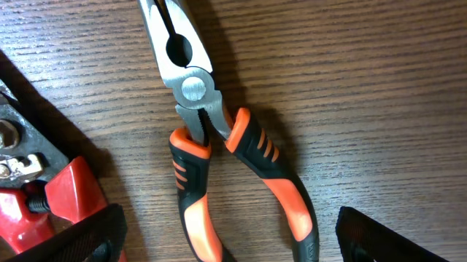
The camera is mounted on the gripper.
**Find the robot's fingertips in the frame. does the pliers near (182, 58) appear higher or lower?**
The pliers near (182, 58) is higher in the frame.

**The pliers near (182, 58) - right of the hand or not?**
no

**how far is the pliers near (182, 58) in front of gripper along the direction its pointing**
Around 19 millimeters forward.

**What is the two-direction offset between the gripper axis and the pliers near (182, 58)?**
It's 18 millimeters left and 59 millimeters up.

